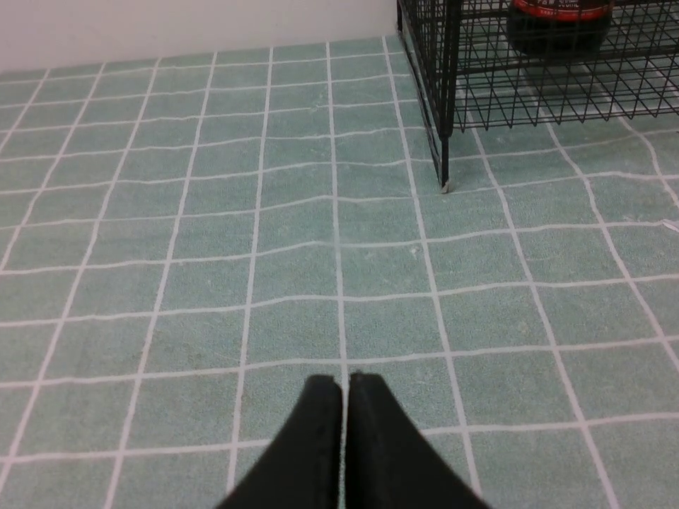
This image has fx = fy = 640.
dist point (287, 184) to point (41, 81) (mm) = 278
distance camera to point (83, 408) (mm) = 286
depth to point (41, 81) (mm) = 546
